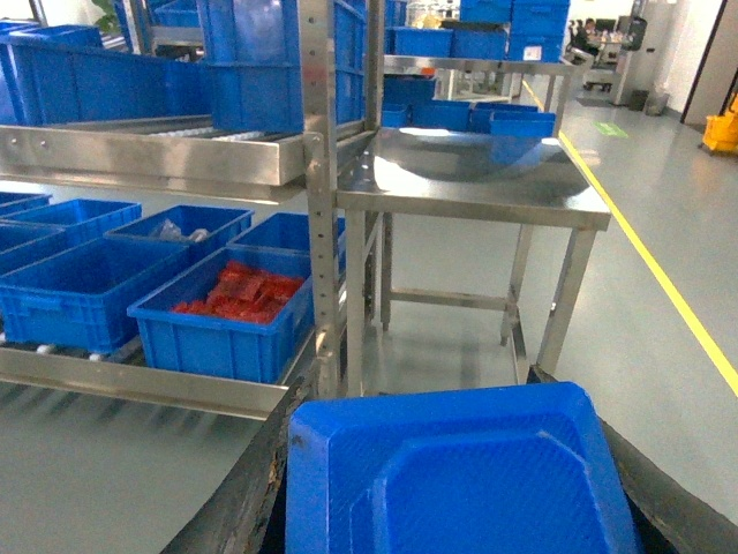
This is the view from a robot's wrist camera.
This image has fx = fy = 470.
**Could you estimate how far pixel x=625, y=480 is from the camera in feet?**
The camera is separated from pixel x=625, y=480 by 0.2 ft.

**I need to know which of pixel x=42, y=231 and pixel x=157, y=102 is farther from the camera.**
Comparing pixel x=42, y=231 with pixel x=157, y=102, the object at greater depth is pixel x=42, y=231.

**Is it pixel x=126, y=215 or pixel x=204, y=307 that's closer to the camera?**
Between pixel x=126, y=215 and pixel x=204, y=307, the lens is nearest to pixel x=204, y=307.

